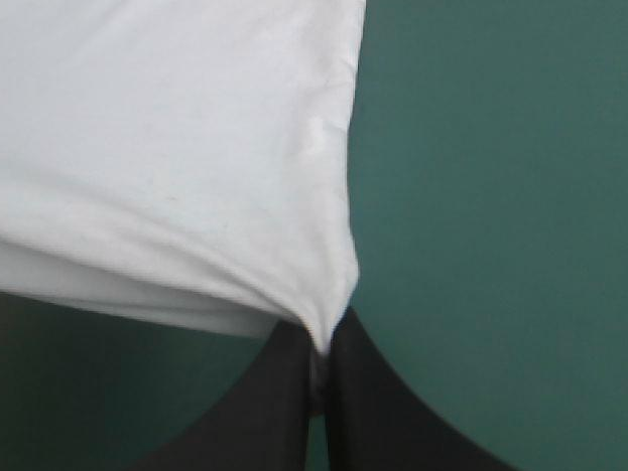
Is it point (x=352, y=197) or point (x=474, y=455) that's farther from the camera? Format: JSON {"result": "point (x=352, y=197)"}
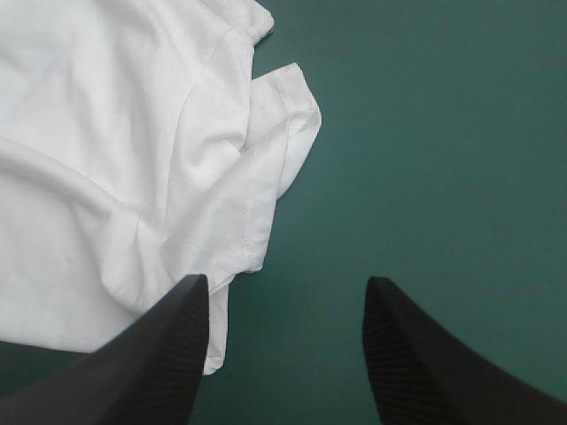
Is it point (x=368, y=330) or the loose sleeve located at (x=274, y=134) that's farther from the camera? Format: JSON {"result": "loose sleeve located at (x=274, y=134)"}
